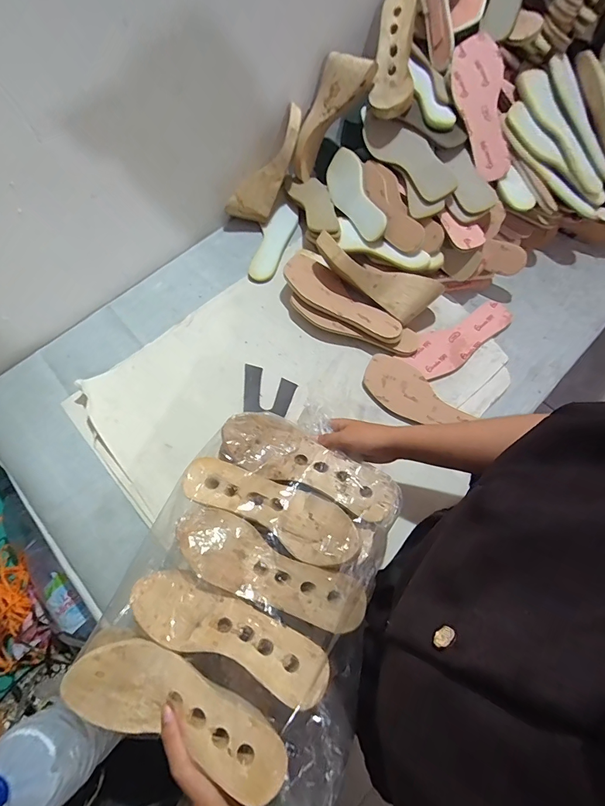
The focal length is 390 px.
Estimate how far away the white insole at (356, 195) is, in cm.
75.0
